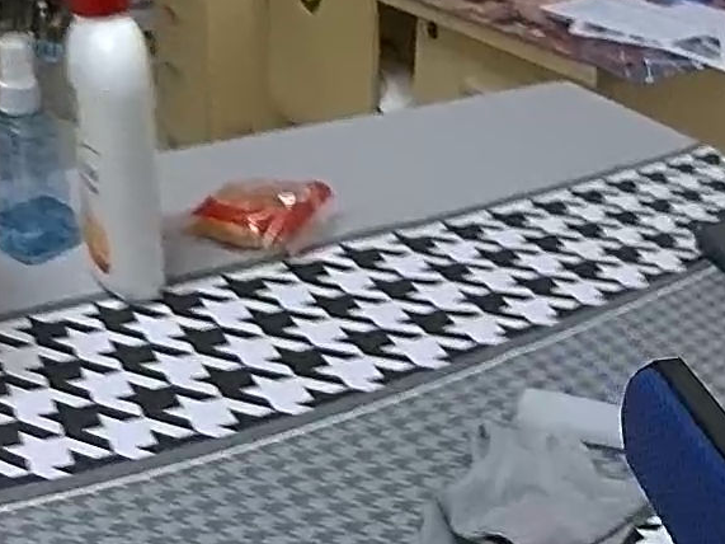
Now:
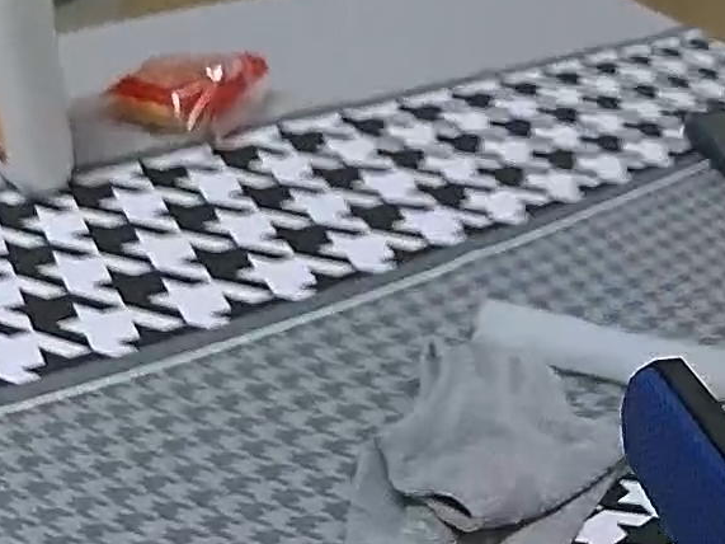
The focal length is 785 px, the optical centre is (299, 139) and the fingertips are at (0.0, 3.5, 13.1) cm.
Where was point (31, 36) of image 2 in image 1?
[135, 166]
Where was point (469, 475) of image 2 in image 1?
[516, 521]
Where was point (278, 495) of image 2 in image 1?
out of view
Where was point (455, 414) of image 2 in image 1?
[503, 477]
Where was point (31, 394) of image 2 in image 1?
[147, 468]
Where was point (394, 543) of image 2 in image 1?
out of view
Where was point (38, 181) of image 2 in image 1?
[135, 290]
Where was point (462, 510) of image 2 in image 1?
out of view
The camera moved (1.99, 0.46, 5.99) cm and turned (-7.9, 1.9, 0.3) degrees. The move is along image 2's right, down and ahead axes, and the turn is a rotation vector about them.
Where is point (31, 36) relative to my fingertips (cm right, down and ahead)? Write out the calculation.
In image 1: (135, 166)
Lens distortion: too large to triangulate
Depth by eye: about 30.6 cm
Right of the camera: about -11.0 cm
Down from the camera: about -4.2 cm
From the fingertips = (right, down, depth) - fingertips = (-11.0, -4.2, 30.6) - (0.0, 3.5, 13.1) = (-11.0, -7.7, 17.5) cm
Between the fingers? no
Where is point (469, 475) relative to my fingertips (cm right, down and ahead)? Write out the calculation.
In image 1: (516, 521)
Lens distortion: too large to triangulate
Depth by eye: about 19.3 cm
Right of the camera: about 4.6 cm
Down from the camera: about 9.0 cm
From the fingertips = (right, down, depth) - fingertips = (4.6, 9.0, 19.3) - (0.0, 3.5, 13.1) = (4.6, 5.5, 6.2) cm
Between the fingers? no
